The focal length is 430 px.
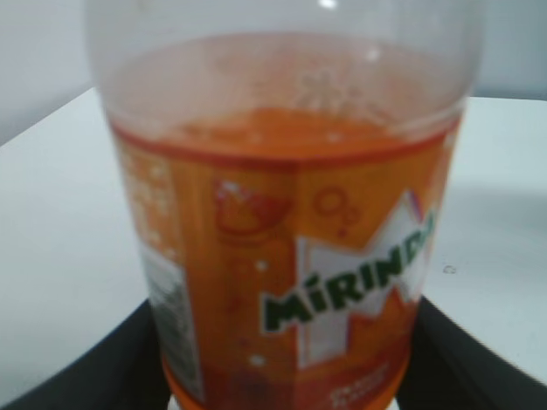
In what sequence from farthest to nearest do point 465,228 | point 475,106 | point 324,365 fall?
point 475,106, point 465,228, point 324,365

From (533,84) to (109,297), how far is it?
508 millimetres

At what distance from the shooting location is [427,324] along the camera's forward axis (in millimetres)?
94

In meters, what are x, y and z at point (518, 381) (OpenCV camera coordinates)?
(0.042, 0.030, 0.075)

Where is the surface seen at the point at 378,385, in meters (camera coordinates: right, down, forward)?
(0.021, 0.035, 0.086)

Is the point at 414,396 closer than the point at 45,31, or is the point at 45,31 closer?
the point at 414,396

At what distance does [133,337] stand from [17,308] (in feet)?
0.625

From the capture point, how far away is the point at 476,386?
0.073 metres

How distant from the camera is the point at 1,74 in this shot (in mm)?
454

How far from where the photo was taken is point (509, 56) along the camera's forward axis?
0.486 m

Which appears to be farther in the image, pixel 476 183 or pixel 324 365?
pixel 476 183

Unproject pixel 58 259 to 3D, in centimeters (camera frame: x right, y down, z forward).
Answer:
(-13.6, 3.4, 27.6)

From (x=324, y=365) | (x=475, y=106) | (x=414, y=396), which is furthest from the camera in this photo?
(x=475, y=106)

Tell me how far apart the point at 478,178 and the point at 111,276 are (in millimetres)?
296

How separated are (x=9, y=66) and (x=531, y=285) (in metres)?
0.520

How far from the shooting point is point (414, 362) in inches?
3.84

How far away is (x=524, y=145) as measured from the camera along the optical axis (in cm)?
41.4

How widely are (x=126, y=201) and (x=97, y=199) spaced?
0.023 metres

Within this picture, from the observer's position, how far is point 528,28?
463 millimetres

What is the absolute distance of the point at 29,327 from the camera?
0.766ft

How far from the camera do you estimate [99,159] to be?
0.378 meters

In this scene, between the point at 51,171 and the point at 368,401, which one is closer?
the point at 368,401

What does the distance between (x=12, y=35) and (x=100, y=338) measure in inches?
15.23
